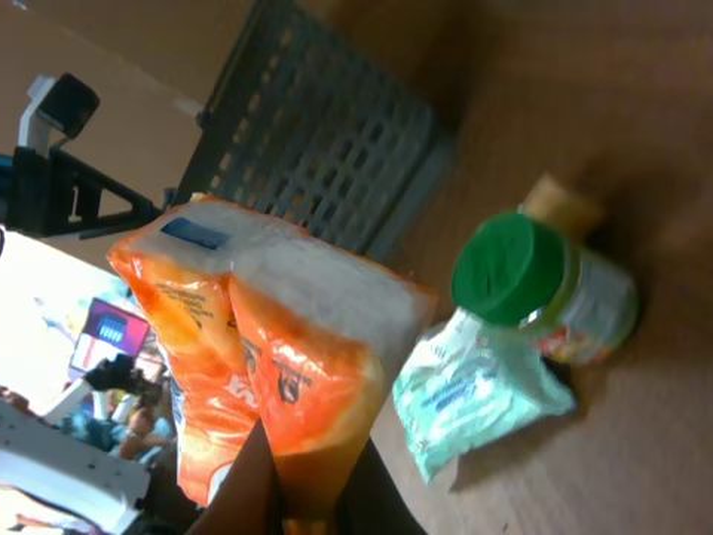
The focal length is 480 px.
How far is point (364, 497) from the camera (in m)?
0.064
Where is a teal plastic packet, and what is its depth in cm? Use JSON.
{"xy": [476, 388], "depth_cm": 31.2}
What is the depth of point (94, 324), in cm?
273.1
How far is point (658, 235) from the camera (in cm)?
28.1
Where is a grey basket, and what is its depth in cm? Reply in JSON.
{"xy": [324, 149], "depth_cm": 55.2}
